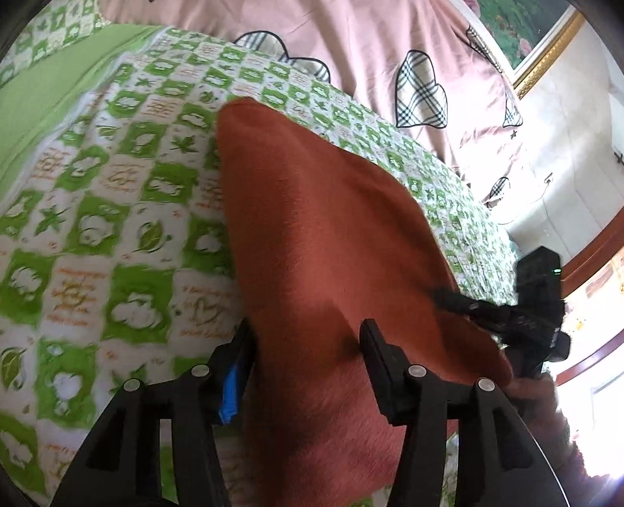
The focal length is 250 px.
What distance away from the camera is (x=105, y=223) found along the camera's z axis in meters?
0.114

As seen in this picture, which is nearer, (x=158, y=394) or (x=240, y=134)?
(x=158, y=394)

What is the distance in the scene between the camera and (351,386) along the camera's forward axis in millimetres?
102

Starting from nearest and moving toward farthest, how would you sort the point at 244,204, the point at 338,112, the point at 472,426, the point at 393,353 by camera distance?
the point at 472,426 → the point at 393,353 → the point at 244,204 → the point at 338,112

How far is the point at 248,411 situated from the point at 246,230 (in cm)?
9.4

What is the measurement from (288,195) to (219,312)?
0.260 feet

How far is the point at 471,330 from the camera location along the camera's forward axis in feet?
0.635

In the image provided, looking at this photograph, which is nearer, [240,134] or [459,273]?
[240,134]

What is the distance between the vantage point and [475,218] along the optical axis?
0.536 metres

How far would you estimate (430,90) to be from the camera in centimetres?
41.7

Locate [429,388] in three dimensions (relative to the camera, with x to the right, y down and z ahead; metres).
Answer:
(0.038, 0.042, 0.063)

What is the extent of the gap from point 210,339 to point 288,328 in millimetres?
51

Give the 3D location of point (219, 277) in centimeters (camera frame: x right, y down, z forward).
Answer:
(-5.8, 1.5, 14.6)

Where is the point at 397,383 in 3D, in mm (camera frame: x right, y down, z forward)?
(29, 43, 71)

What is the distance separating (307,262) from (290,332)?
0.037 meters

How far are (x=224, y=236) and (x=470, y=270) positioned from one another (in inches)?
16.15

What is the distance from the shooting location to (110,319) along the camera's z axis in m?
0.093

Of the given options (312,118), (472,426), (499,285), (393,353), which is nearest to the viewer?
(472,426)

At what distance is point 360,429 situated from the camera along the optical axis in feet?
0.301

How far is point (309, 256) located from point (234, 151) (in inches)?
3.69

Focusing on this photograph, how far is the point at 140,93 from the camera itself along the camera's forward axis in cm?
17.0

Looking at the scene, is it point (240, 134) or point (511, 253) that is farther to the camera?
point (511, 253)

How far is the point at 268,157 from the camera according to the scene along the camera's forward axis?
15.2 cm
